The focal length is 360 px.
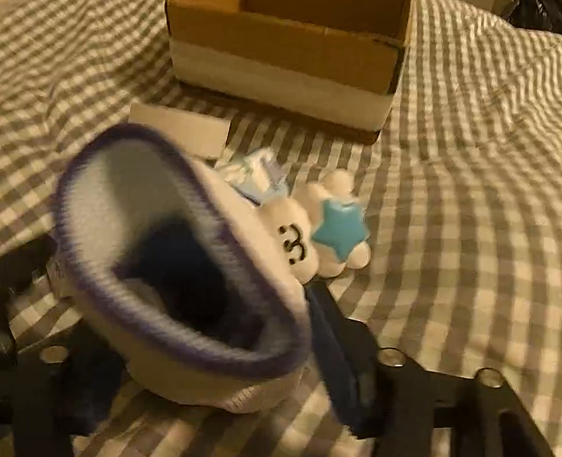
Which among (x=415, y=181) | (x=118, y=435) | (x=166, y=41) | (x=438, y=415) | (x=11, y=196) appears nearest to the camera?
(x=438, y=415)

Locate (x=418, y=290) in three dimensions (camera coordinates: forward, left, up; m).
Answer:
(0.152, -0.062, -0.029)

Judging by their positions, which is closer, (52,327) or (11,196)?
(52,327)

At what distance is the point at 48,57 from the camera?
0.278 metres

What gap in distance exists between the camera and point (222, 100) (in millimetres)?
338

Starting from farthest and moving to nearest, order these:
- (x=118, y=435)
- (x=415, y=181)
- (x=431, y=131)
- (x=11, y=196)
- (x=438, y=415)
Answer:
(x=431, y=131)
(x=415, y=181)
(x=11, y=196)
(x=118, y=435)
(x=438, y=415)

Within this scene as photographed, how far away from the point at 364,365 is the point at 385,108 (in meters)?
0.257

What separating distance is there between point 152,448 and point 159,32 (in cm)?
43.2

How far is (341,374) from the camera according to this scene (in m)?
0.083

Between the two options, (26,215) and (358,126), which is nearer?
(26,215)

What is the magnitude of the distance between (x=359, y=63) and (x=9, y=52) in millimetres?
337

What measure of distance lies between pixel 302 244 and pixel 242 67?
201mm

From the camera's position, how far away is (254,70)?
291 mm

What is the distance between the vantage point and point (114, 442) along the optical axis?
0.101 metres

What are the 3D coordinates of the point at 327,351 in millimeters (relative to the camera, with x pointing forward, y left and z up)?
(94, -13, -33)

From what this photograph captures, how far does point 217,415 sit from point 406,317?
84 mm

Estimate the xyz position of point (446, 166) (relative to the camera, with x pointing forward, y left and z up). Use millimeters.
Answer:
(245, -124, 42)

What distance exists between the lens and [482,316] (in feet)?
0.421

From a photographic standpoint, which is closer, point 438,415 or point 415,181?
point 438,415

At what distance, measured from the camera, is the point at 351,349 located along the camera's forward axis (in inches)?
3.40

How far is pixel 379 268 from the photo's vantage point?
17.5 cm

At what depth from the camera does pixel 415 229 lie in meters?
0.180

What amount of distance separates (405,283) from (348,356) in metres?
0.086
